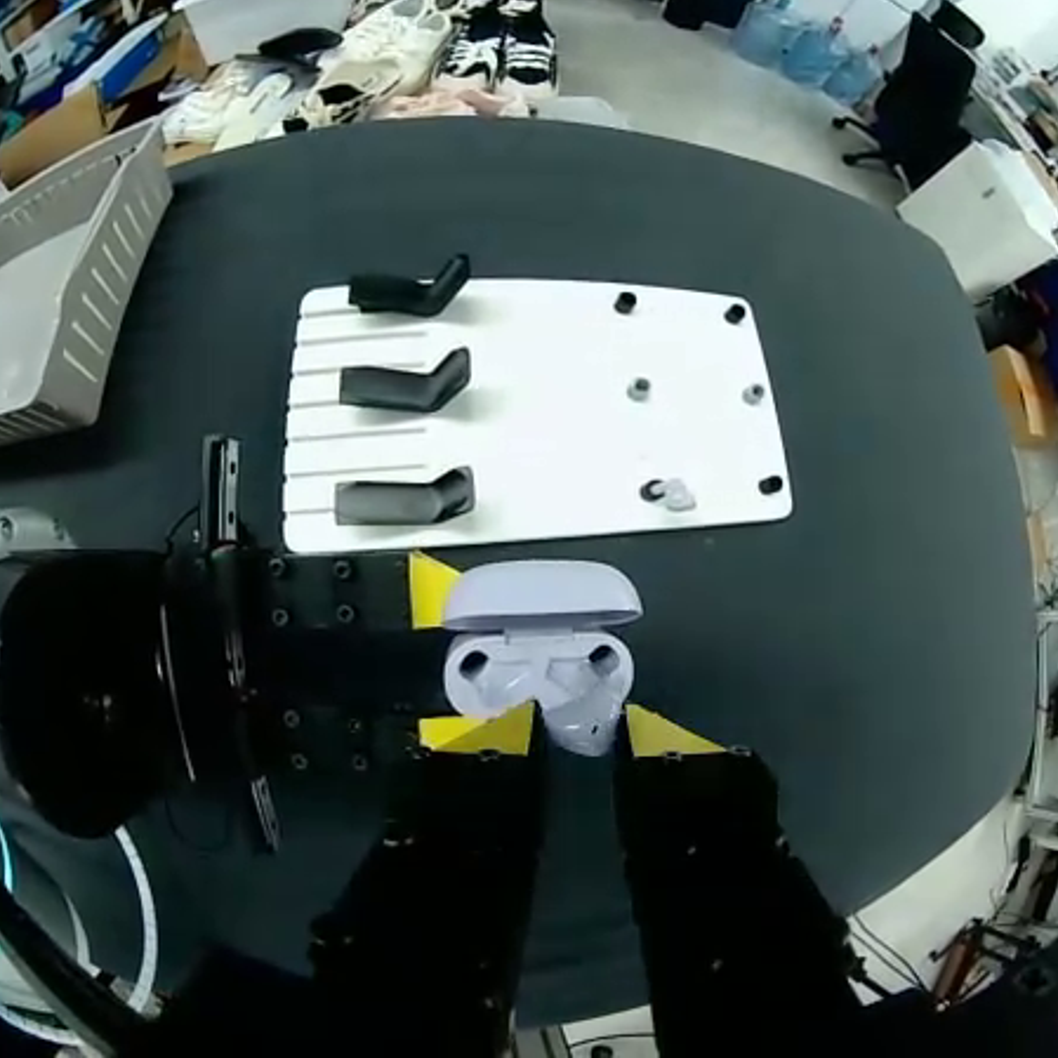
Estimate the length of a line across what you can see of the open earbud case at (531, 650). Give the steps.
True span: about 4.6 cm
Opposite edges: (452, 640), (632, 664)
Span in pixels = sqrt((632 - 452)^2 + (664 - 640)^2) = 182 px
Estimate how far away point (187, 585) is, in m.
0.11
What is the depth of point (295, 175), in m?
0.27
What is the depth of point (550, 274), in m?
0.30
